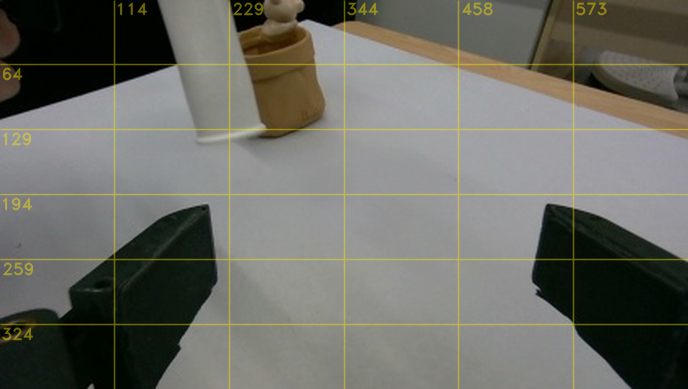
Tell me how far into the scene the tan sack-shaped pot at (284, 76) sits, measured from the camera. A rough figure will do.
28 centimeters
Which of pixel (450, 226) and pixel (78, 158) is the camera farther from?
Pixel (78, 158)
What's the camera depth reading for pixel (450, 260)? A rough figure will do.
21 centimeters
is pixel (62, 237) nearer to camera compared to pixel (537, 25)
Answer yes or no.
Yes
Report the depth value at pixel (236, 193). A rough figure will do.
27 centimeters
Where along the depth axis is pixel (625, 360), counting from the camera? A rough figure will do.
7 centimeters
